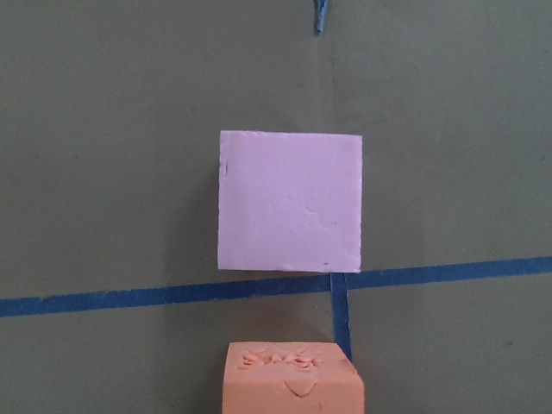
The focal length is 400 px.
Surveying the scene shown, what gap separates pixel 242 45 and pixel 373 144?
3.56 inches

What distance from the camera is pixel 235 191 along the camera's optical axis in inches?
5.97

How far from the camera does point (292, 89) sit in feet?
0.725

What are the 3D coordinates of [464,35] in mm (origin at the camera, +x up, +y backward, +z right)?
(99, -229, 108)

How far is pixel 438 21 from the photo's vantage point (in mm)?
227

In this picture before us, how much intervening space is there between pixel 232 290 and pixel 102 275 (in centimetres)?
7.0

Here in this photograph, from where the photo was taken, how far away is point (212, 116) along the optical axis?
0.218 meters

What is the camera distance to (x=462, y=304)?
0.226m

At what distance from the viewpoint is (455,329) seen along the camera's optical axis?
0.226 metres

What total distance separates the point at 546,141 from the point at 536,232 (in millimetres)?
53

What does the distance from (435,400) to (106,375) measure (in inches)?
7.16

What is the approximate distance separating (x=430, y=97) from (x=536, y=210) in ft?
0.295

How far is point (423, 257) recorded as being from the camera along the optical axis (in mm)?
225

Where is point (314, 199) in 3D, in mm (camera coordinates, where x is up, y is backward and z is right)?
(3, -154, 15)

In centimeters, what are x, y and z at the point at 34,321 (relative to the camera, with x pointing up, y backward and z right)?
(-6.0, -21.2, -12.9)

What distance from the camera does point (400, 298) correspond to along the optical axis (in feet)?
0.733

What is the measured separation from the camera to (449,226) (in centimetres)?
22.6

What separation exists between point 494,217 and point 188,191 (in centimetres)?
17.3
